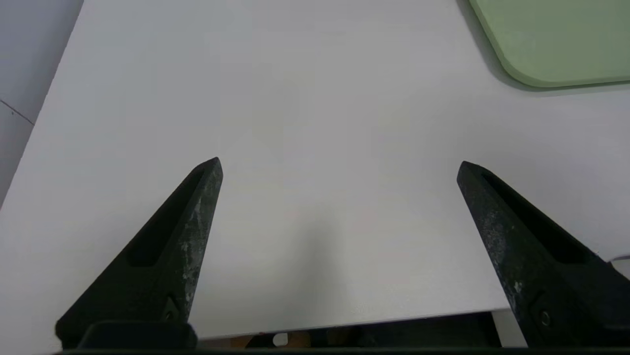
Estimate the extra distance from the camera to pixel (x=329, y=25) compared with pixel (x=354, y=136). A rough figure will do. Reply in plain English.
I'd say 66 mm.
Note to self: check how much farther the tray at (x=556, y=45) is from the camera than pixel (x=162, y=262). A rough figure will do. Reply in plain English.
226 mm.
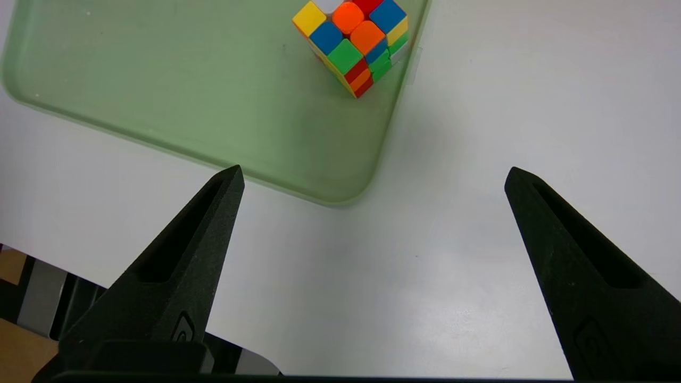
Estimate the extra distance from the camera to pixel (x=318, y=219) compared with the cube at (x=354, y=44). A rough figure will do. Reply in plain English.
I'd say 64 mm.
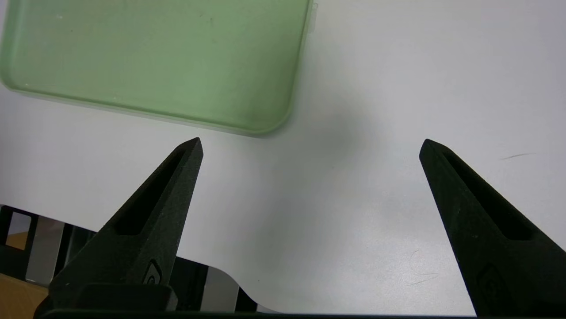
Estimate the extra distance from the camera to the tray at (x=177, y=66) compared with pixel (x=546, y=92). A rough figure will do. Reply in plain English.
I'd say 72 mm.
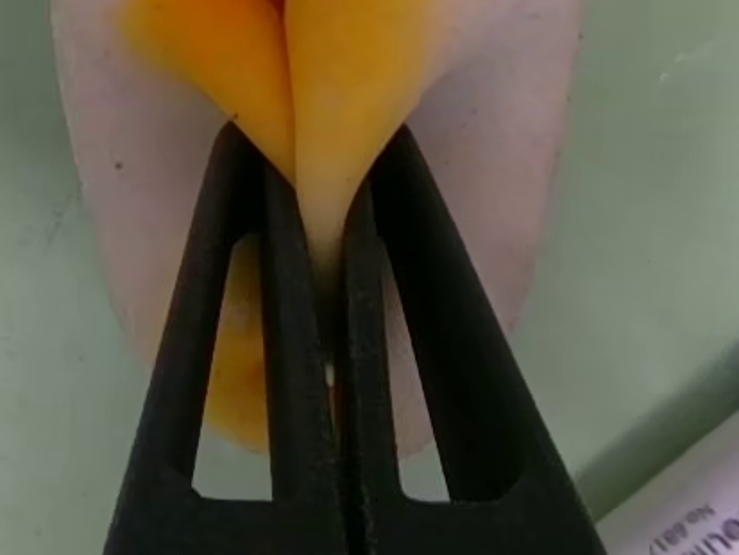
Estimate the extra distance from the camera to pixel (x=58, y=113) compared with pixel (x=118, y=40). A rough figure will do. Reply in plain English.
I'd say 28 mm.
